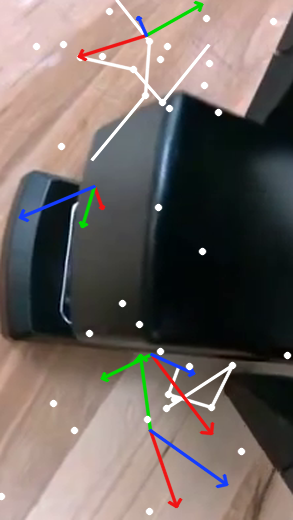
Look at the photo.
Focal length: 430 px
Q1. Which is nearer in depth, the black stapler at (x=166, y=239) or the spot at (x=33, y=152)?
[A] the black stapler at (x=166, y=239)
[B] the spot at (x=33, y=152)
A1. A

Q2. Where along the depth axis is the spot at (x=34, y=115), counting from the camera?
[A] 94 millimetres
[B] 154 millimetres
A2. A

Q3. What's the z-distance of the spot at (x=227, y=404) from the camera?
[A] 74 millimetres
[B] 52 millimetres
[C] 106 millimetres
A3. C

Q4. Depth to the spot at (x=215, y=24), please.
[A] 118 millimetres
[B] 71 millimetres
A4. A

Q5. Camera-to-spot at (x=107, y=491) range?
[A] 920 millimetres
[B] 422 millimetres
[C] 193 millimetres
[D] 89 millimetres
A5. D

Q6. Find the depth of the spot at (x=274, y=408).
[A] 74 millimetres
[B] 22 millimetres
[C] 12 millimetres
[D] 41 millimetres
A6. A

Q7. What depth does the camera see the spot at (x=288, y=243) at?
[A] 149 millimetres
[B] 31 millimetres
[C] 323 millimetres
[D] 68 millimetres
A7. D

